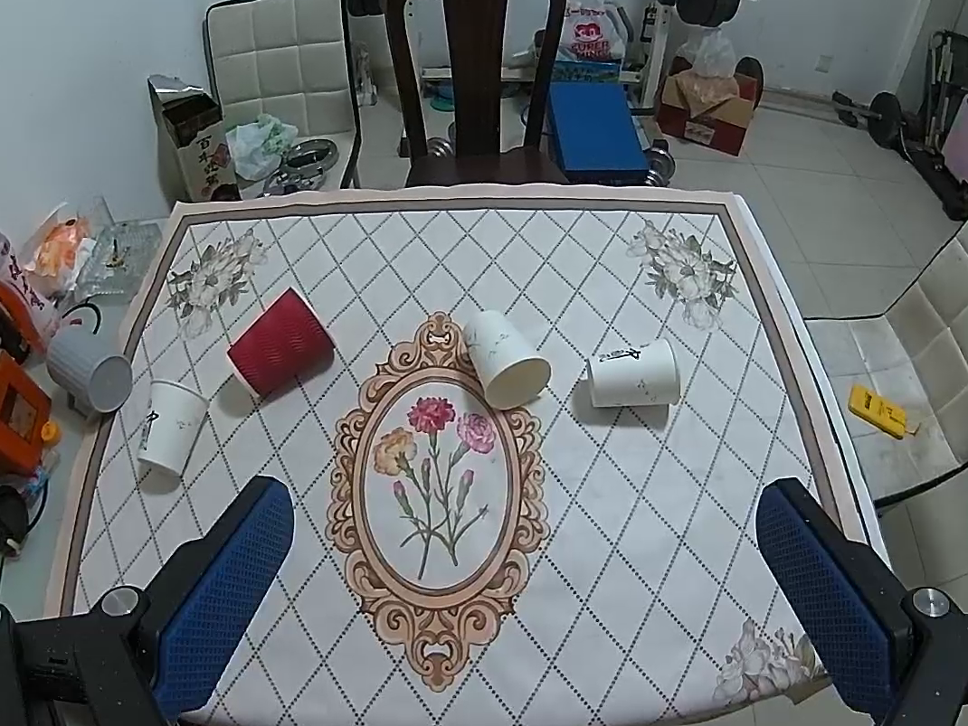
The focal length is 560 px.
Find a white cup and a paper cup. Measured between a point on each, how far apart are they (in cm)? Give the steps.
White cup: pixel (178, 411), depth ≈ 49.9 cm
Paper cup: pixel (510, 366), depth ≈ 54.2 cm
Offset across the image ≈ 35.2 cm
Depth offset = 54.2 − 49.9 = 4.3 cm
Total distance = √(offset across the image² + depth offset²) = √(35.2² + 4.3²) = 35.5 cm
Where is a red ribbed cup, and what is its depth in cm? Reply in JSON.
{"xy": [289, 342], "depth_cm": 55.3}
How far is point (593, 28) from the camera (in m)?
1.939
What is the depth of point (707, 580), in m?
0.478
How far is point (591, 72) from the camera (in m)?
2.013
